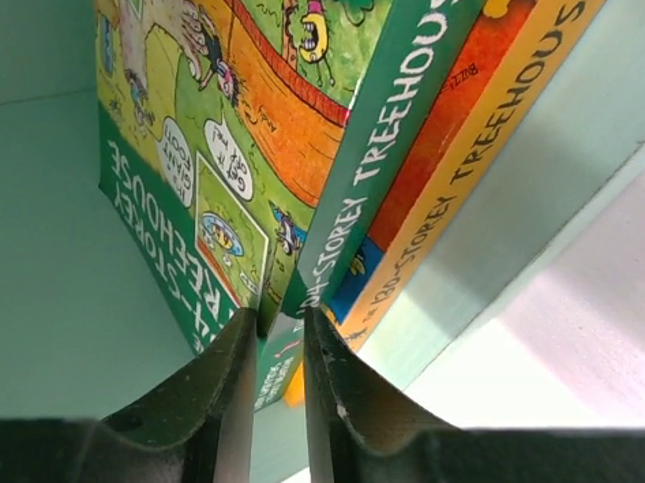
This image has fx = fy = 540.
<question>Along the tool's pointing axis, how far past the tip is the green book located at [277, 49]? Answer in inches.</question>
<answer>0.5 in</answer>
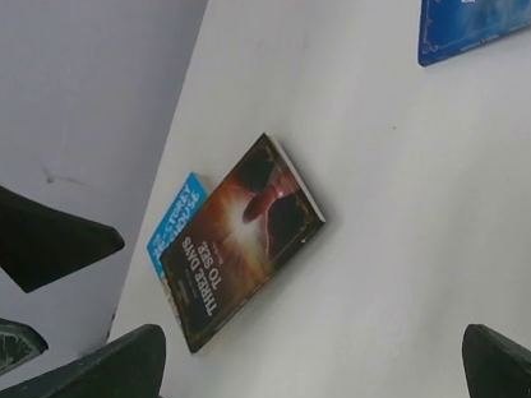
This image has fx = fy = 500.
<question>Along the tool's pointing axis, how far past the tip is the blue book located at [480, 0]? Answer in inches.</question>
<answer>13.7 in</answer>
